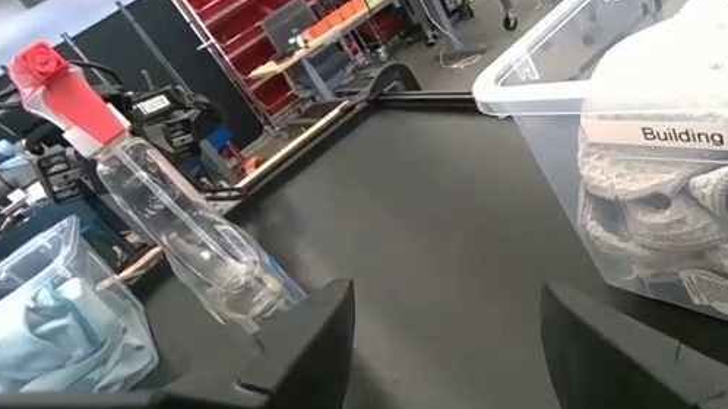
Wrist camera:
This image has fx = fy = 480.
Depth of pixel column 446, row 187 from the viewer? Tell me briefly.
Answer: Pixel column 446, row 187 sits about 47.5 cm away.
Estimate how far from the lens pixel column 236, row 70 is. Tell me briefly.
Answer: It's about 417.9 cm away.
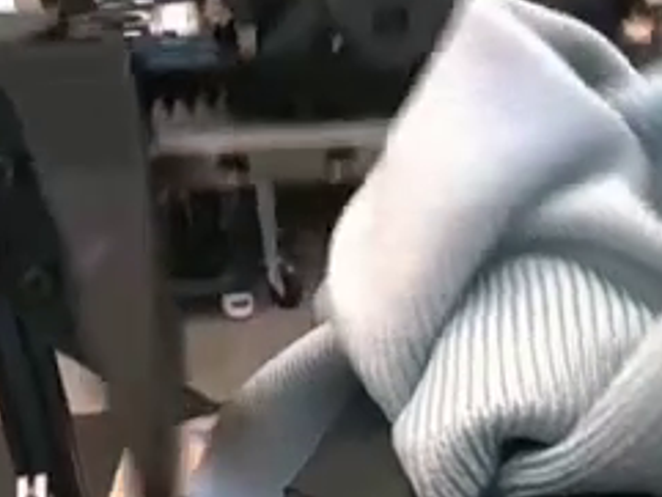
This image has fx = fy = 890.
Depth of pixel column 490, row 119 from the viewer? Tell me briefly.
Answer: Pixel column 490, row 119 sits about 9.0 cm away.
Estimate how far from the lens pixel column 421, row 479 is. Tell me briefly.
Answer: It's about 7.8 cm away.
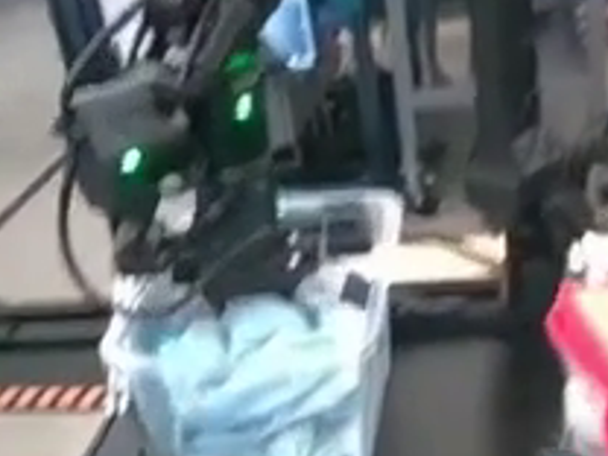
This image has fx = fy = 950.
Depth of pixel column 21, row 270 from the viewer? Tell me briefly.
Answer: Pixel column 21, row 270 sits about 312.3 cm away.
Estimate how far from the lens pixel column 545, row 1 is. Tell me briefly.
Answer: It's about 356.3 cm away.
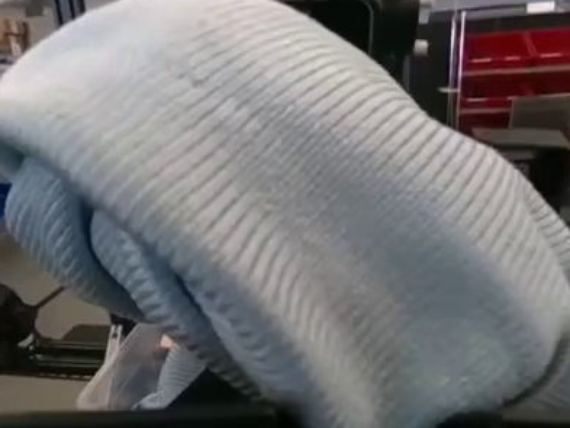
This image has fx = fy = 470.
Depth of pixel column 12, row 315 from the viewer? Tell me briefly.
Answer: Pixel column 12, row 315 sits about 80.6 cm away.
Estimate how far from the lens pixel column 286, row 356 is. Tell me briefly.
Answer: It's about 6.2 cm away.
